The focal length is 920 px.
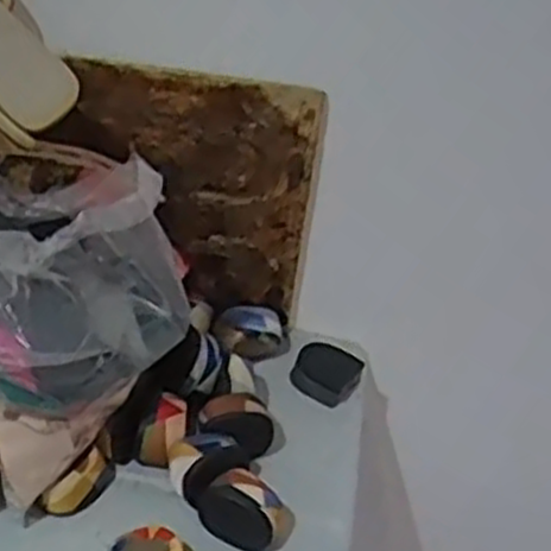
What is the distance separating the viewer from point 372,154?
78.0cm

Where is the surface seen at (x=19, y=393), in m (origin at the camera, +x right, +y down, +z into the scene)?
(-0.187, 0.086, 0.655)

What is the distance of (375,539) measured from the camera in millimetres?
1118

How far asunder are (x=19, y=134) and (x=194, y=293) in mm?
289

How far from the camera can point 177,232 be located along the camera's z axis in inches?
33.61

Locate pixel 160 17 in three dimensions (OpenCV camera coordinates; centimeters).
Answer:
(-11.0, -24.4, 89.0)

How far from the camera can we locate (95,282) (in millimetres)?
725

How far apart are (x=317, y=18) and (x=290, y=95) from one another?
67 millimetres

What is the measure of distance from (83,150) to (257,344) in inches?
9.39

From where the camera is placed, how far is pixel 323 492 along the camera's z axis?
2.541 ft

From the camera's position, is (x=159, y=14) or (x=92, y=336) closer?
(x=92, y=336)

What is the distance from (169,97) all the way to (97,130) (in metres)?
0.077

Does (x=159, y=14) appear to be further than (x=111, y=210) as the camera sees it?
Yes

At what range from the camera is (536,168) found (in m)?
0.654

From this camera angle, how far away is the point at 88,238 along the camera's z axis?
0.704m

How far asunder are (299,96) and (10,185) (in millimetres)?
239

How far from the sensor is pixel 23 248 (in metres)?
0.660

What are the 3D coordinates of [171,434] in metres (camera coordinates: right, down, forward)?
(-0.085, 0.129, 0.741)

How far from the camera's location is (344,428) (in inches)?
32.68

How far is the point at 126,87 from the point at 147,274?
0.532ft
